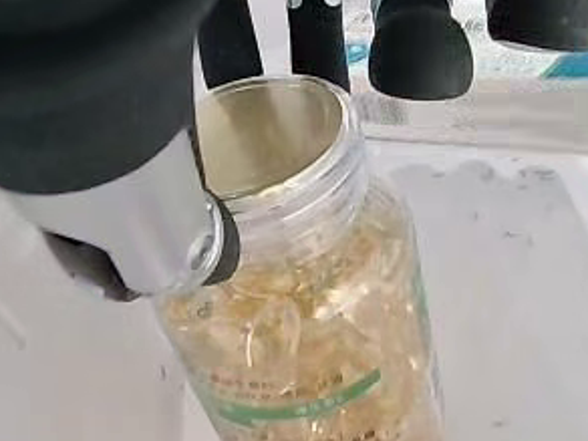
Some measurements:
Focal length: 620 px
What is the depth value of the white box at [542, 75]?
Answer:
That's 8.3in.
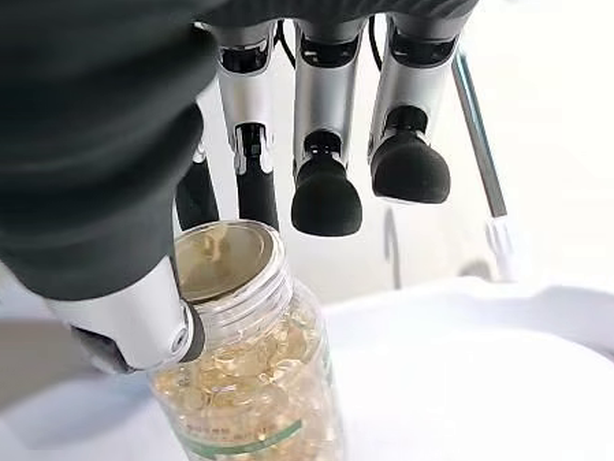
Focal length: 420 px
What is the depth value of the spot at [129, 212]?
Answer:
That's 1.7in.
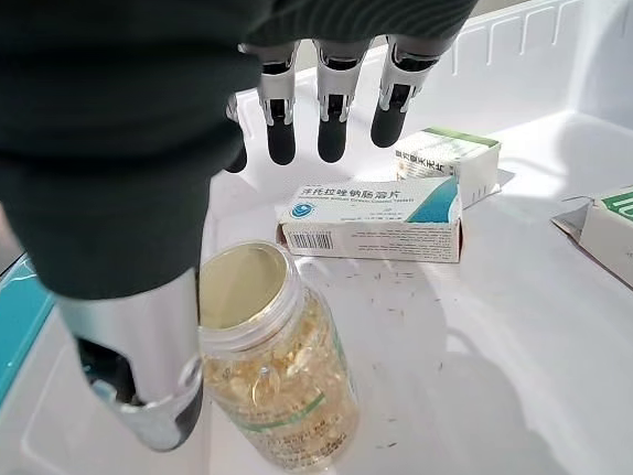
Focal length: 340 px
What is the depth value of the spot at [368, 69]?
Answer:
That's 11.4in.
